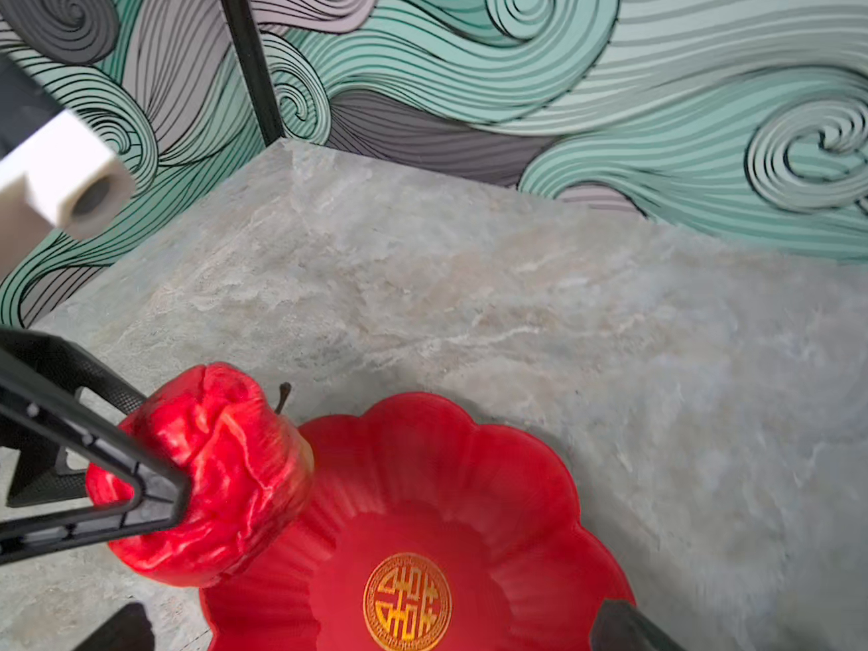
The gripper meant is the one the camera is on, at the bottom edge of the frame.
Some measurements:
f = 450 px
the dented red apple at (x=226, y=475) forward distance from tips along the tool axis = 6 centimetres
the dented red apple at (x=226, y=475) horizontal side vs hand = Left
